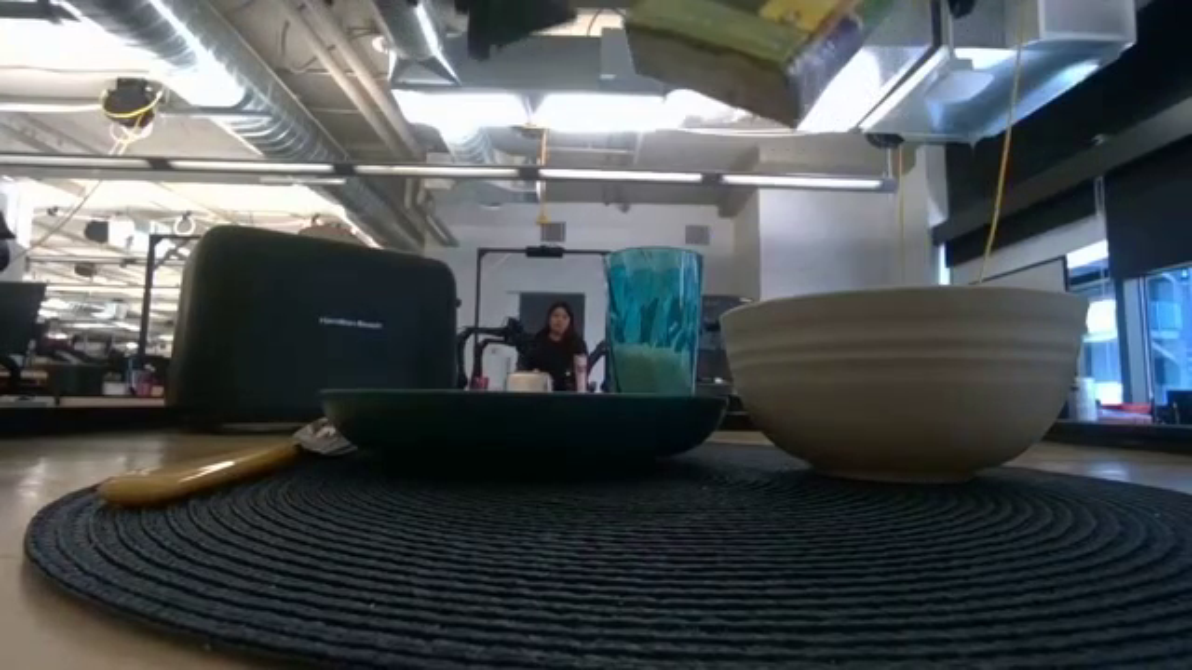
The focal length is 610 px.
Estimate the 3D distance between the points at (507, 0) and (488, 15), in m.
0.022
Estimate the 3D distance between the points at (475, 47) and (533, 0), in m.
0.067
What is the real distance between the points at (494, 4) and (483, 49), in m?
0.039
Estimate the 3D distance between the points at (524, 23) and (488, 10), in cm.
3.4
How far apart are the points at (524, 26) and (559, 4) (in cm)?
3.9
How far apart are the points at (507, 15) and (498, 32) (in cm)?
1.8
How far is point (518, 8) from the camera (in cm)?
55.1
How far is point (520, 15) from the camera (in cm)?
54.9
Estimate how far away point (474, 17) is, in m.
0.560
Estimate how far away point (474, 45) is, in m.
0.567
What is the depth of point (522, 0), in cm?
55.2
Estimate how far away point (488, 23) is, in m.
0.549
